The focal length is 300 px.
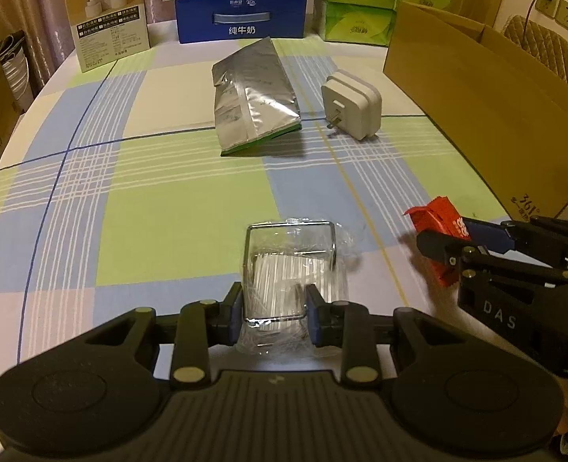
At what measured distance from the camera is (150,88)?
13.00 inches

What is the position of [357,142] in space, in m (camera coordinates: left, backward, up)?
(-0.076, -0.292, 0.091)

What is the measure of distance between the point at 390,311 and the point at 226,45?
1.526ft

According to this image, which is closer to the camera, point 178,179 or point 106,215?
point 106,215

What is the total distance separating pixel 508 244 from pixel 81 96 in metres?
0.511

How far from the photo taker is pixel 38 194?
0.728 feet

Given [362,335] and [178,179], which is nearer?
[362,335]

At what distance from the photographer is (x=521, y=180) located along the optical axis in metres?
0.222

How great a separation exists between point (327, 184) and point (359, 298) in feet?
0.345

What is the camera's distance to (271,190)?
24.5 cm

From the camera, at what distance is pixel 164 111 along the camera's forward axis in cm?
30.2

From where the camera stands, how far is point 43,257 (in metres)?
0.187

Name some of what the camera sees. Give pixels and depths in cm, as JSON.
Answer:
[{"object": "silver foil pouch", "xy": [254, 96], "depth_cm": 25.6}, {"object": "open brown cardboard box", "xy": [476, 104], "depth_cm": 25.0}, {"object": "checked tablecloth", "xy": [151, 186], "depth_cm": 23.8}, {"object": "blue milk carton", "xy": [241, 19], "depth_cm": 40.3}, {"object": "small product box", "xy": [107, 17], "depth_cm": 31.4}, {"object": "white plug adapter", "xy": [352, 104], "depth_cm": 25.5}]

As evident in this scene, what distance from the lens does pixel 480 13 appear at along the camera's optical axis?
60.2 cm

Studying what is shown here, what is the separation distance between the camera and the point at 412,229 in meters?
0.231

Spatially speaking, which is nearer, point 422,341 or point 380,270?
point 422,341

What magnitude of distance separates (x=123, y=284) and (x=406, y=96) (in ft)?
1.340

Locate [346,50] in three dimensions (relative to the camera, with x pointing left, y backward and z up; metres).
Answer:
(-0.111, -0.438, 0.311)
